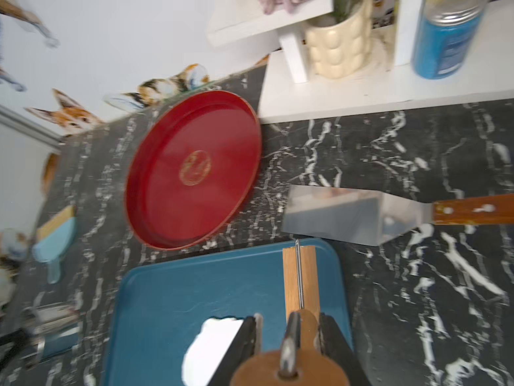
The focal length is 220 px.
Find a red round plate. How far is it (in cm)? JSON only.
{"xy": [192, 174], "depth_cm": 42.7}
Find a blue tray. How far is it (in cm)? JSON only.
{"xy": [173, 294], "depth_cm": 35.2}
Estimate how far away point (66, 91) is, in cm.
55.5
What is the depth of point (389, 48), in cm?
35.6
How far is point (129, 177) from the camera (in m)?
0.456
